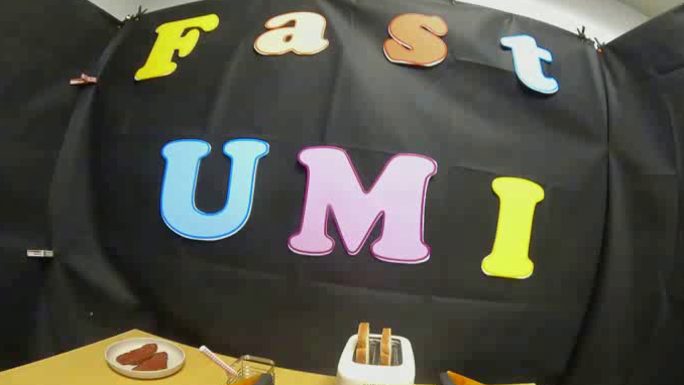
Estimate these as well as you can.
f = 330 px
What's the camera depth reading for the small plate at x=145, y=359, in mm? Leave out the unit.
572
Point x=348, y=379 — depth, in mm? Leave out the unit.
403
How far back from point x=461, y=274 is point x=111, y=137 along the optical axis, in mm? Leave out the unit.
186
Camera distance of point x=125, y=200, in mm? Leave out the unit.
889
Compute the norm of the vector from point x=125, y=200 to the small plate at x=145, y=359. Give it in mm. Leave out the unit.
567
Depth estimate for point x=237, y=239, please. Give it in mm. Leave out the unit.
818
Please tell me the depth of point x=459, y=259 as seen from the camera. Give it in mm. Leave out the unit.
765
